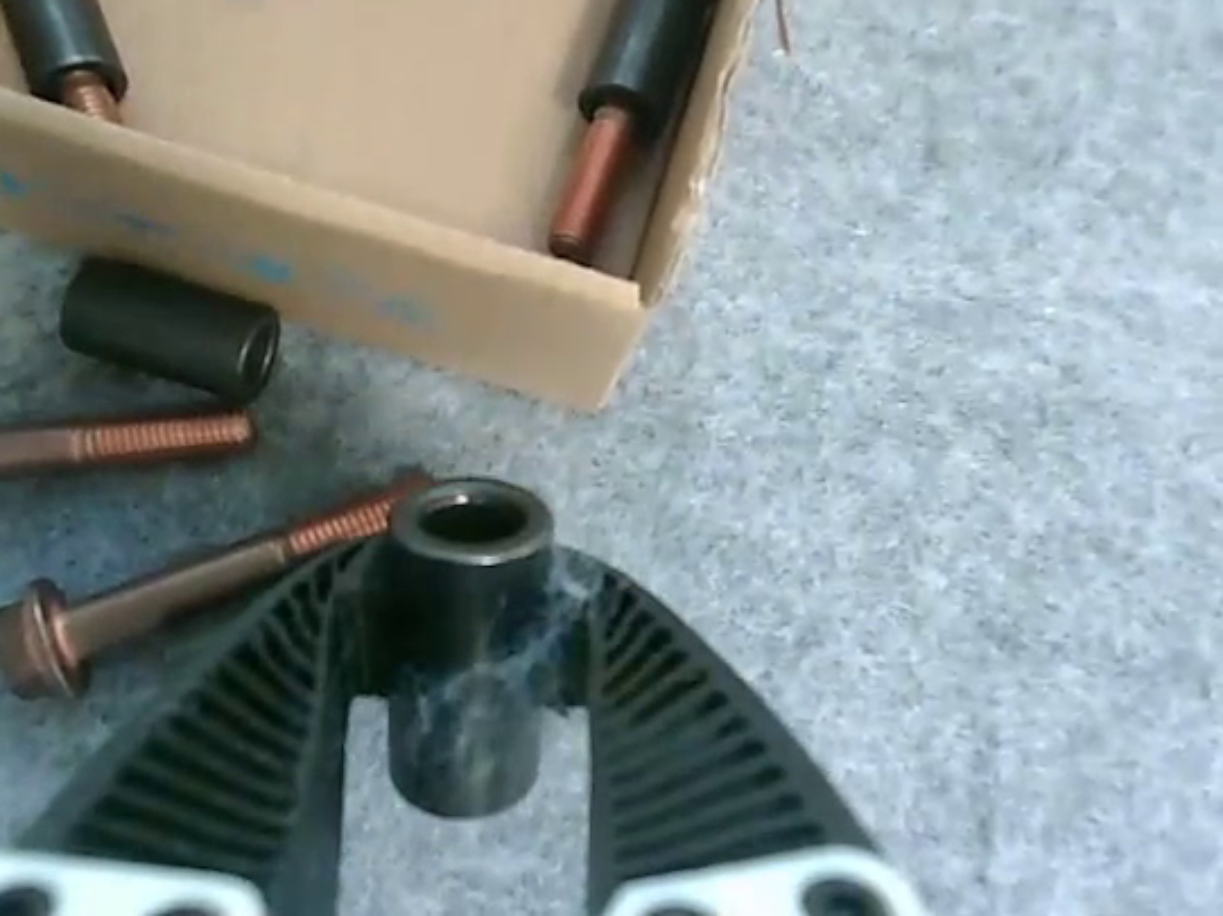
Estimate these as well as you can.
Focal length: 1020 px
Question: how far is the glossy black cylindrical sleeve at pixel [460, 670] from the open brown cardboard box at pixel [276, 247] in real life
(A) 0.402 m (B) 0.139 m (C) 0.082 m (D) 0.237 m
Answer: C

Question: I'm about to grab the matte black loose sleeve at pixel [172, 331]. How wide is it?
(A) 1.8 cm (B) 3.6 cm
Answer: A

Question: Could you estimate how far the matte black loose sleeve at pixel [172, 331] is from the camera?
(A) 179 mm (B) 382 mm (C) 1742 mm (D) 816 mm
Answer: A

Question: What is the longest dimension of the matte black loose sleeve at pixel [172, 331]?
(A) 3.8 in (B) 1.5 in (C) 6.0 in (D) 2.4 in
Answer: B

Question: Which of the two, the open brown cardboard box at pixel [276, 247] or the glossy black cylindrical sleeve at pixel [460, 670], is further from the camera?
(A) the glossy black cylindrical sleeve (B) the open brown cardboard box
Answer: B

